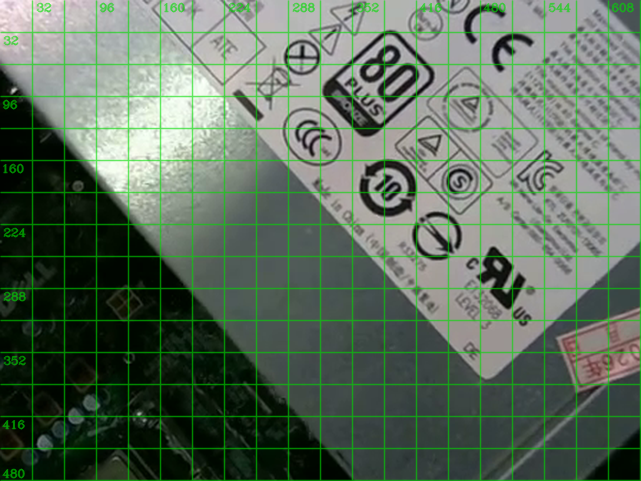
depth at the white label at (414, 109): 7.0 centimeters
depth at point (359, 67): 7.1 centimeters
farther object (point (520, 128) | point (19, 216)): point (19, 216)
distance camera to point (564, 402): 6.8 centimeters
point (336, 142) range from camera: 7.0 centimeters
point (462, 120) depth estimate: 7.0 centimeters
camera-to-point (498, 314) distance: 6.8 centimeters
